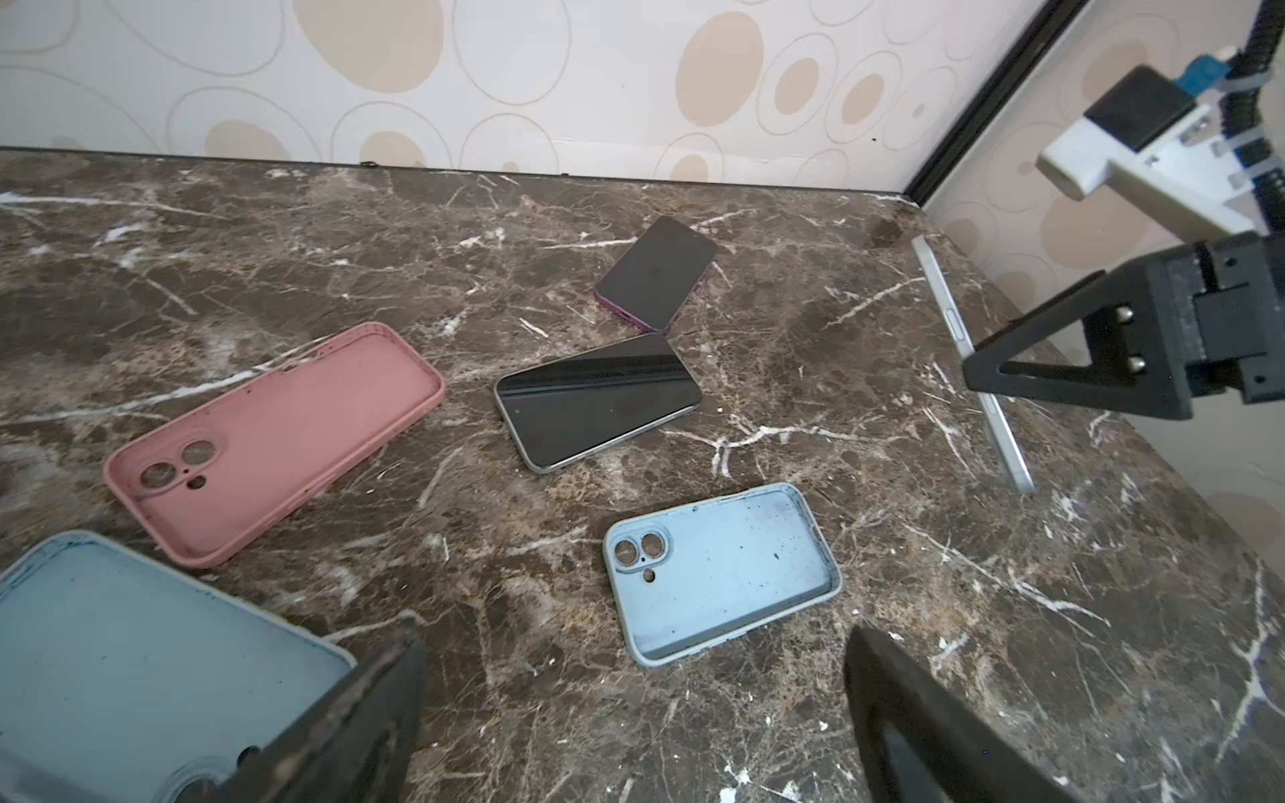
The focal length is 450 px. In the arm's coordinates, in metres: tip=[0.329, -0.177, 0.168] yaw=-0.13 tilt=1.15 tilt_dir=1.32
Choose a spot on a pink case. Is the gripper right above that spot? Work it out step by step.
Pink case: at (310, 419)
Going straight down, the gripper lands at: (544, 730)
Error right in the picture ~ -0.152 m
Error up in the picture ~ 0.136 m
Picture right, in the arm's axes = (cos(yaw), sin(yaw)) = (cos(-0.13), sin(-0.13)) = (0.992, -0.130)
Picture up, in the arm's axes = (-sin(yaw), cos(yaw)) = (0.130, 0.992)
Move = error right * picture right + error up * picture up = -0.152 * (0.992, -0.130) + 0.136 * (0.130, 0.992) = (-0.133, 0.155) m
Target = tip + move = (0.329, -0.177) + (-0.133, 0.155) = (0.196, -0.022) m
Distance to move = sqrt((-0.133)**2 + 0.155**2) = 0.204 m
Lined up (within 0.02 m)? 0.204 >= 0.02, so no
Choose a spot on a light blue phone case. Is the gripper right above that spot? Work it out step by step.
Light blue phone case: at (743, 567)
Going straight down, the gripper lands at: (544, 730)
Error right in the picture ~ 0.114 m
Error up in the picture ~ 0.082 m
Picture right, in the arm's axes = (cos(yaw), sin(yaw)) = (cos(-0.13), sin(-0.13)) = (0.992, -0.130)
Picture up, in the arm's axes = (-sin(yaw), cos(yaw)) = (0.130, 0.992)
Move = error right * picture right + error up * picture up = 0.114 * (0.992, -0.130) + 0.082 * (0.130, 0.992) = (0.124, 0.067) m
Target = tip + move = (0.329, -0.177) + (0.124, 0.067) = (0.453, -0.110) m
Distance to move = sqrt(0.124**2 + 0.067**2) = 0.141 m
Lined up (within 0.02 m)? 0.141 >= 0.02, so no
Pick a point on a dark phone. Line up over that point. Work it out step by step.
Dark phone: at (649, 282)
Going straight down, the gripper lands at: (544, 730)
Error right in the picture ~ 0.053 m
Error up in the picture ~ 0.309 m
Picture right, in the arm's axes = (cos(yaw), sin(yaw)) = (cos(-0.13), sin(-0.13)) = (0.992, -0.130)
Picture up, in the arm's axes = (-sin(yaw), cos(yaw)) = (0.130, 0.992)
Move = error right * picture right + error up * picture up = 0.053 * (0.992, -0.130) + 0.309 * (0.130, 0.992) = (0.093, 0.300) m
Target = tip + move = (0.329, -0.177) + (0.093, 0.300) = (0.422, 0.123) m
Distance to move = sqrt(0.093**2 + 0.300**2) = 0.314 m
Lined up before the move (within 0.02 m)? 0.314 >= 0.02, so no
